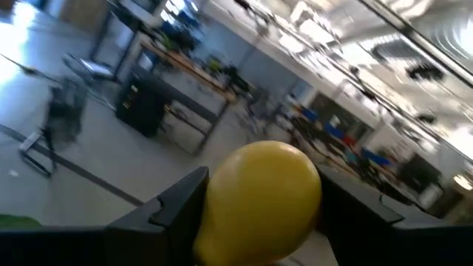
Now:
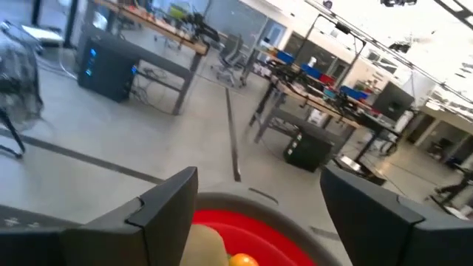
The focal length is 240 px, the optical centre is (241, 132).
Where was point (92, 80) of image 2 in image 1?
[128, 113]
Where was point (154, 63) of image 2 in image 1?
[185, 105]
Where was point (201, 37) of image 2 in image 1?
[233, 87]
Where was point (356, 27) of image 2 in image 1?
[381, 94]
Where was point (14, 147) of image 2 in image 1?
[47, 165]
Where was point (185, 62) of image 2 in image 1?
[214, 108]
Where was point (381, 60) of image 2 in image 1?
[407, 129]
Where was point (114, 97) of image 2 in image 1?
[144, 131]
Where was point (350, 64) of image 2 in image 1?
[373, 129]
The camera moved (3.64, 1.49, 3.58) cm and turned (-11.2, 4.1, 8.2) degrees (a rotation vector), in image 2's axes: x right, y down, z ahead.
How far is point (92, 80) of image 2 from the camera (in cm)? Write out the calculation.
Match in image 1: (128, 113)
Lens distortion: small
Corrected for the turn = (128, 113) rotated by (11.2, -4.1, -8.2) degrees = (97, 82)
Disparity in x = 97 - 92 = 5 px, too small to triangulate
Estimated depth ~ 258.5 cm
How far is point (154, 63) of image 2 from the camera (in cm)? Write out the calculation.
Match in image 1: (185, 105)
Lens distortion: small
Corrected for the turn = (185, 105) rotated by (11.2, -4.1, -8.2) degrees = (157, 65)
Disparity in x = 157 - 154 = 3 px, too small to triangulate
Estimated depth ~ 278.5 cm
